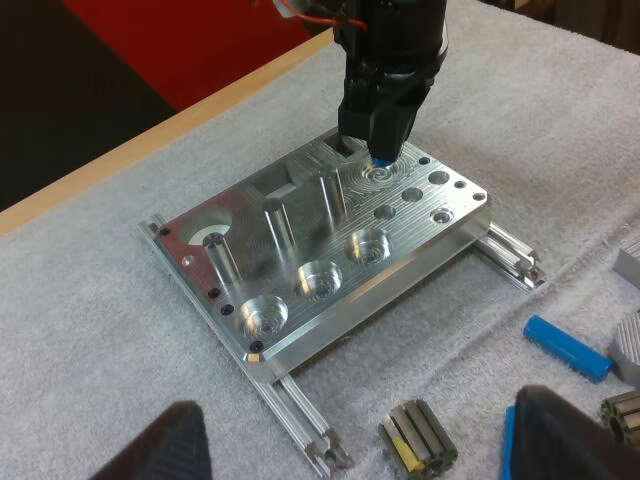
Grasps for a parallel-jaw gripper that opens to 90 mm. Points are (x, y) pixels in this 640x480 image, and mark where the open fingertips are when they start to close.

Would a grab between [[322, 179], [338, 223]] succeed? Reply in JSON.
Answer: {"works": true}

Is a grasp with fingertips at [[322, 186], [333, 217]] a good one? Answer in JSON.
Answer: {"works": true}

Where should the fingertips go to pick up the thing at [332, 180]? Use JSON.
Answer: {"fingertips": [[312, 205], [356, 194]]}

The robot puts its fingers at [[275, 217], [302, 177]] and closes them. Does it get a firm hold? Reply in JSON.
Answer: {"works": false, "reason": "finger_hits_object"}

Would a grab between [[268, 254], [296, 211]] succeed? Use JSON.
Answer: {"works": true}

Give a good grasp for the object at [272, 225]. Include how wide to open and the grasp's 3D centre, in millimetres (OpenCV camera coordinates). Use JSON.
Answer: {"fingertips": [[259, 239], [303, 224]], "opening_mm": 38, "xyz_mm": [-41, -15, 487]}

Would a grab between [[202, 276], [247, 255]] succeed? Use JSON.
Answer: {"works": true}

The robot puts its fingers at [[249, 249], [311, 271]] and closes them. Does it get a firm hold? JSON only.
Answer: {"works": false, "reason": "finger_hits_object"}

